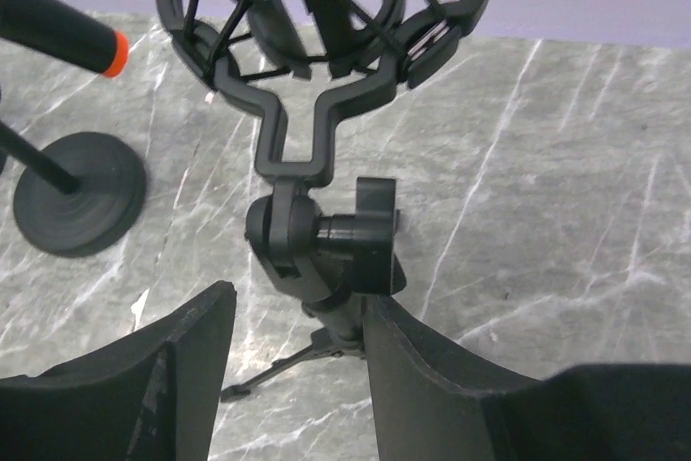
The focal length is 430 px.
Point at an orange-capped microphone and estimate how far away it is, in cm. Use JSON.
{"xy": [41, 24], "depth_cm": 24.4}
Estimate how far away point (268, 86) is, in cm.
38.7
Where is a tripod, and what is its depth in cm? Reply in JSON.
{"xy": [361, 274], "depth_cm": 13.1}
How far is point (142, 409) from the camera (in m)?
0.071
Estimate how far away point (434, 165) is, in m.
0.340
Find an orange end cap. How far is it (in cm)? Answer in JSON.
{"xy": [120, 59], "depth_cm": 29.0}
